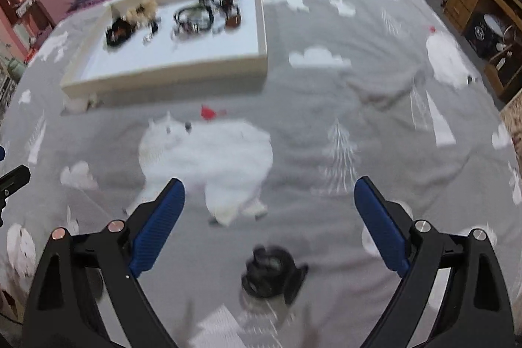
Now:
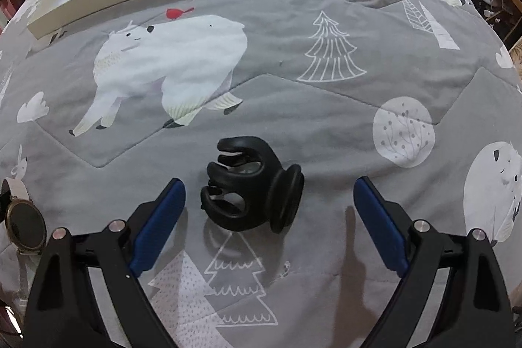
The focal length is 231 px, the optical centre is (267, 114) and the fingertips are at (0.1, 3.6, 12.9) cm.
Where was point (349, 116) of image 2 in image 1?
[346, 221]
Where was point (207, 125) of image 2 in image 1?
[243, 228]
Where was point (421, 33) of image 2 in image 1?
[421, 132]
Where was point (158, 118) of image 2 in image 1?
[202, 214]
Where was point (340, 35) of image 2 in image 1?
[349, 147]
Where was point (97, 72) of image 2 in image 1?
[143, 163]
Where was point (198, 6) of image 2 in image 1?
[229, 108]
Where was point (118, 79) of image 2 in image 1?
[163, 175]
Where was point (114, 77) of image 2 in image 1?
[160, 171]
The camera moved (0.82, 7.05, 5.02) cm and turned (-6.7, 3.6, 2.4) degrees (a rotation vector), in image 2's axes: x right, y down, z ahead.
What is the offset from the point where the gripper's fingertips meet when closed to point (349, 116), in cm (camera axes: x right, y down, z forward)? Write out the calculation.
In image 1: (346, 221)
Lens distortion: too large to triangulate
Depth by eye: about 14.8 cm
Right of the camera: about 5.5 cm
Down from the camera: about 0.2 cm
Offset = (right, down, depth) - fingertips = (5.5, 0.2, 14.8) - (0.1, 3.6, 12.9) = (5.4, -3.4, 1.9) cm
Between the fingers? no
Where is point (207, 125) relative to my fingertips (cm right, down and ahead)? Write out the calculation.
In image 1: (243, 228)
Lens distortion: too large to triangulate
Depth by eye: about 14.4 cm
Right of the camera: about -3.9 cm
Down from the camera: about 0.7 cm
Offset = (right, down, depth) - fingertips = (-3.9, 0.7, 14.4) - (0.1, 3.6, 12.9) = (-4.0, -2.9, 1.5) cm
Between the fingers? no
